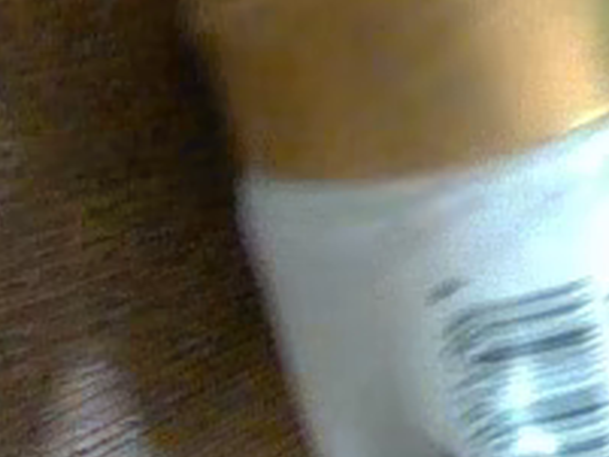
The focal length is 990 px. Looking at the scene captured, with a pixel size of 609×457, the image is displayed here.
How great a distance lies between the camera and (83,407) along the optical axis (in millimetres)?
110

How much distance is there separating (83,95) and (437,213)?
1.64 inches

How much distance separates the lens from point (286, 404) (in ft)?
0.414

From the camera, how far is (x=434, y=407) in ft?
0.320

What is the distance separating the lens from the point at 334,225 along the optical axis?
0.096 metres

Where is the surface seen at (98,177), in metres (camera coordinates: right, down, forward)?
(-0.022, -0.006, 0.109)

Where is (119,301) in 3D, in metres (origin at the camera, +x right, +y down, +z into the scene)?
(-0.020, 0.008, 0.112)

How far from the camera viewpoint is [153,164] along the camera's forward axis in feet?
0.371

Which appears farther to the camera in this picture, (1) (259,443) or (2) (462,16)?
(1) (259,443)

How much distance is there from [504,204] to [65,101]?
1.90 inches

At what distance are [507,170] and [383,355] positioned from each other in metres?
0.023

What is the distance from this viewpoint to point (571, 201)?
0.297 ft

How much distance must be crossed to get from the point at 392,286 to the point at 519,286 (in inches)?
0.48

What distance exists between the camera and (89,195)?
10.9 centimetres

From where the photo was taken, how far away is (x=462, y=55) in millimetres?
88

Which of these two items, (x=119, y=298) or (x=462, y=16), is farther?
(x=119, y=298)

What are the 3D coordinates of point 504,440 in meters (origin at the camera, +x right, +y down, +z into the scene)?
(0.020, 0.021, 0.097)

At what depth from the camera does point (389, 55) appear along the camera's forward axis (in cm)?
8.9
